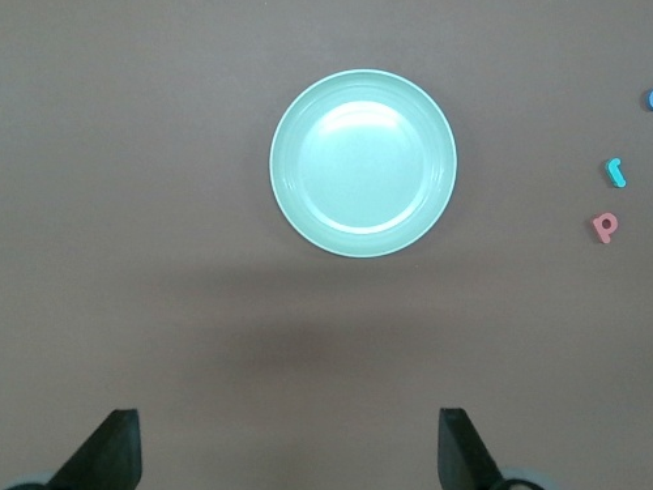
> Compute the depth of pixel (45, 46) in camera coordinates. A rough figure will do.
About 21 inches.
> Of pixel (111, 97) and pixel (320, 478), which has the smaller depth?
Pixel (111, 97).
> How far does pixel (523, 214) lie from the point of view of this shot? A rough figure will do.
About 22 inches.
